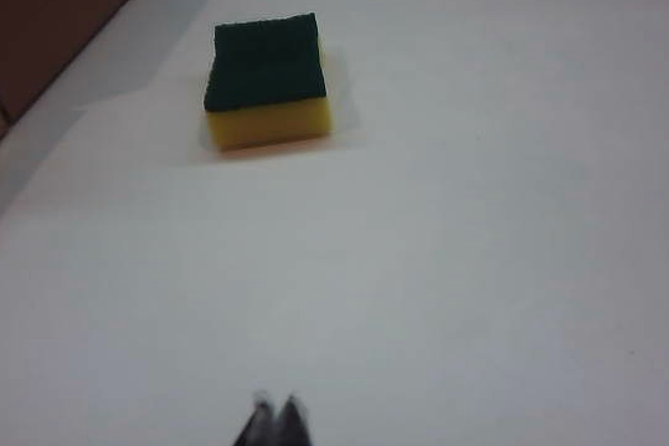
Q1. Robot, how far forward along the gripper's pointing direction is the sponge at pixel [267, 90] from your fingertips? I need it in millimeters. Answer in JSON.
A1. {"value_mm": 240}

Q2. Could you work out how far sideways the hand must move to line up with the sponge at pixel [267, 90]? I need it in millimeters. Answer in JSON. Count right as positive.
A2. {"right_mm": -34}

